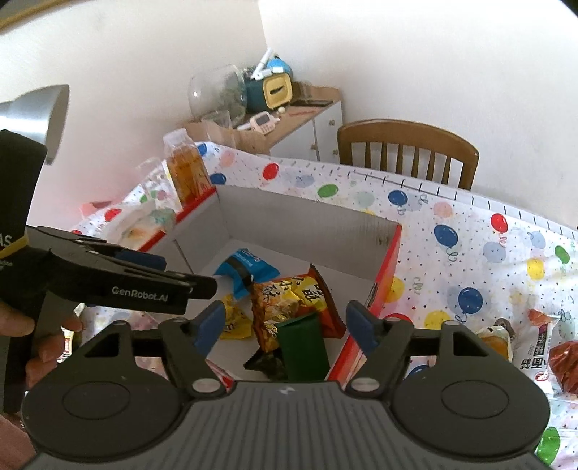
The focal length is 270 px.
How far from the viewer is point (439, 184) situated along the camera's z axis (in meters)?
0.48

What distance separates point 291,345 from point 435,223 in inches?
12.66

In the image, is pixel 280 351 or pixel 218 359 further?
pixel 218 359

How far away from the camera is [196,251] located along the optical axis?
15.40 inches

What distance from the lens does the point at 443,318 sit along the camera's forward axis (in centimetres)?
28.2

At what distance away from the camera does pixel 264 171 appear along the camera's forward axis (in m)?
0.60

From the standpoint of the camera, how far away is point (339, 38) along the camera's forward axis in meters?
0.86

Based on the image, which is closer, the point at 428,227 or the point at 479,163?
the point at 428,227

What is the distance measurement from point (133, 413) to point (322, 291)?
0.26m

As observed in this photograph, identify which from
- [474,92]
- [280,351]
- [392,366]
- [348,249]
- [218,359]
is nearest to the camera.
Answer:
[392,366]

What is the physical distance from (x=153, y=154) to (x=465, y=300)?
0.87 m

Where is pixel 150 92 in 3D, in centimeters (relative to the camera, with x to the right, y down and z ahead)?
(-41.4, -45.8, 66.1)

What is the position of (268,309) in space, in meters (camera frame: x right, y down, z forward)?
(-0.017, 0.069, 0.269)

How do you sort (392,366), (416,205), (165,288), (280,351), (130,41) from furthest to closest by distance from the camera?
(130,41), (416,205), (280,351), (165,288), (392,366)

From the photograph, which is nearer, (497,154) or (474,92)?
(474,92)

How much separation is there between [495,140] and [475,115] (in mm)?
134

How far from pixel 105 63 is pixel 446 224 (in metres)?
0.90

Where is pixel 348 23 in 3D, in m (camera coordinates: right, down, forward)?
(0.246, -0.866, 0.794)

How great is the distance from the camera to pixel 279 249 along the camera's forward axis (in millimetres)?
402

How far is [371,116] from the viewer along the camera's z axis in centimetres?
103.4

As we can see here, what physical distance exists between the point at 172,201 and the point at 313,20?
97.3 centimetres

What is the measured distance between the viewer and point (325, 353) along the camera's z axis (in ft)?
0.82

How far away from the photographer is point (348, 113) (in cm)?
107.7
